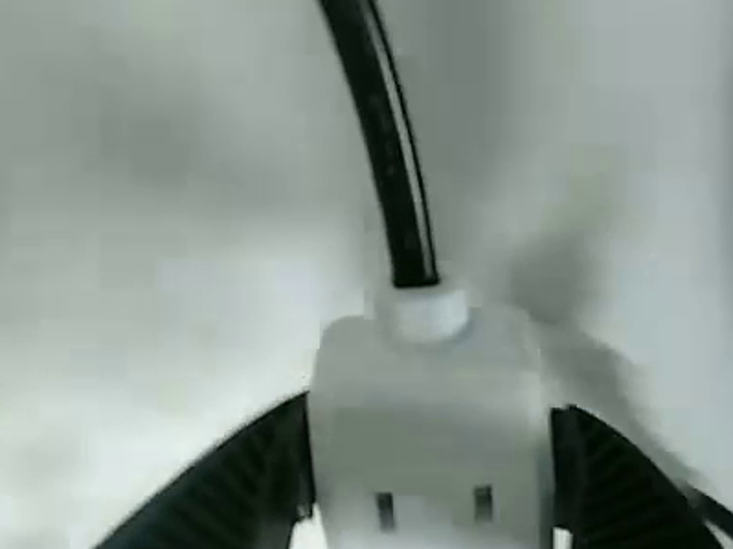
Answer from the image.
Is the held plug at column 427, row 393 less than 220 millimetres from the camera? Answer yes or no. yes
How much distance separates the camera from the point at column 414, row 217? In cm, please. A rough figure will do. About 11 centimetres from the camera.
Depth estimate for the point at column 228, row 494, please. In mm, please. 106 millimetres or so.
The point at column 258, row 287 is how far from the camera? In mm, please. Looks like 177 millimetres.
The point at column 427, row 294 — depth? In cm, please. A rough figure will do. I'd estimate 11 centimetres.
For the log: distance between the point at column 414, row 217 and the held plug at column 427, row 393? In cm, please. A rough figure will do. I'd say 2 centimetres.
